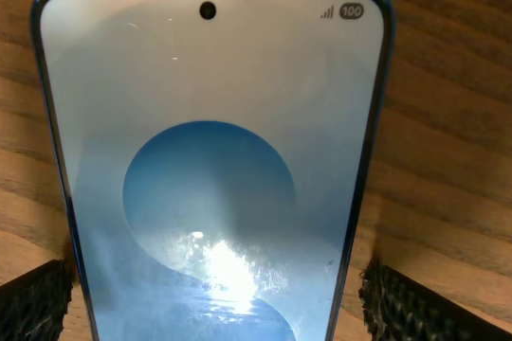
Input: End effector frame, image vertical: up or down toward the phone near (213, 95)?
[A] down
[B] up
Output: [B] up
